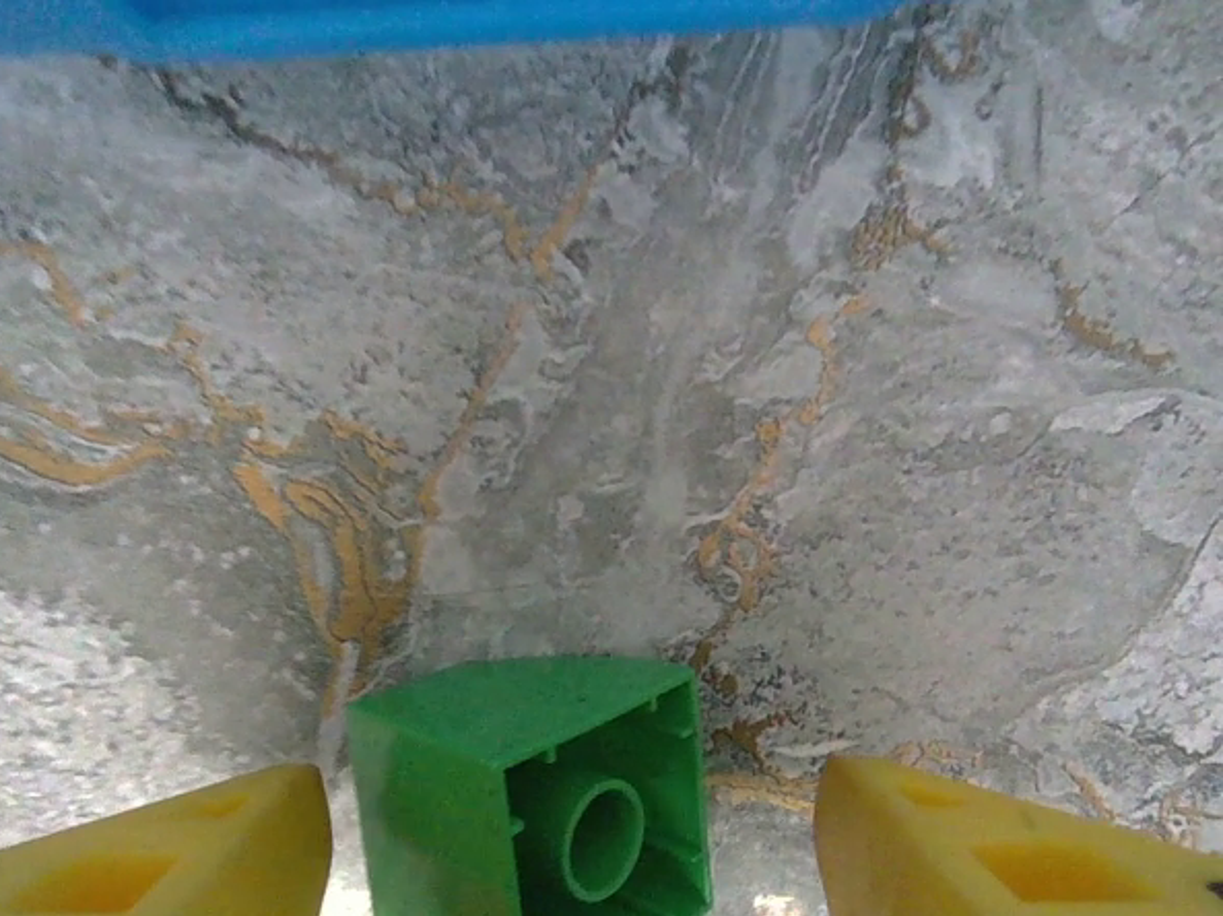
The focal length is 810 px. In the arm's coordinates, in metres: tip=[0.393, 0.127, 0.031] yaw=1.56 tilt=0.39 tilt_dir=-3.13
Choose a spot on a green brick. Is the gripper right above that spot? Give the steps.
Green brick: pixel (522, 826)
Where the gripper would land: (574, 801)
Error right in the picture: about -0.005 m
Error up in the picture: about 0.004 m
Picture right, in the arm's axes = (cos(yaw), sin(yaw)) = (cos(1.56), sin(1.56)) = (0.011, 1.000)
Picture up, in the arm's axes = (-sin(yaw), cos(yaw)) = (-1.000, 0.011)
Move = error right * picture right + error up * picture up = -0.005 * (0.011, 1.000) + 0.004 * (-1.000, 0.011) = (-0.004, -0.005) m
New position = tip + move = (0.393, 0.127) + (-0.004, -0.005) = (0.389, 0.122) m
Length of the move = sqrt((-0.004)^2 + (-0.005)^2) = 0.006 m
Lined up (within 0.02 m)? 0.006 < 0.02, so yes
